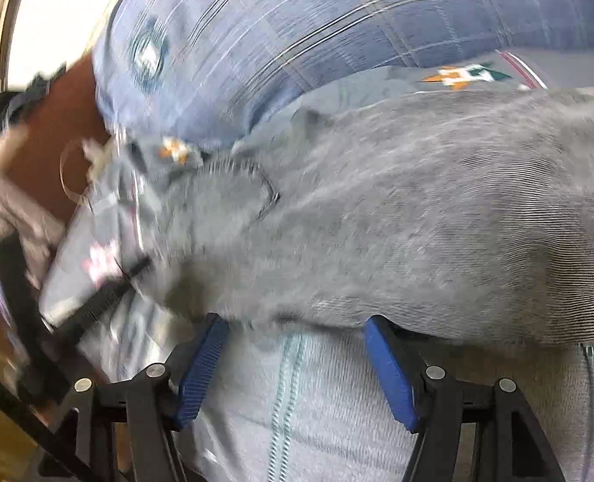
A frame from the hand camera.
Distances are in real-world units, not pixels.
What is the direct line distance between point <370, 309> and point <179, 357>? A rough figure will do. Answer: 0.10 meters
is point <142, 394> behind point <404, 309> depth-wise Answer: no
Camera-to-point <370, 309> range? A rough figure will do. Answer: 0.14 meters
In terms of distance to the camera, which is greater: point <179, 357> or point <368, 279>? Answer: point <368, 279>
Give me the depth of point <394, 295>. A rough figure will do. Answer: 0.13 meters
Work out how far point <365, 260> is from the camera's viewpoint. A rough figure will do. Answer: 0.15 meters
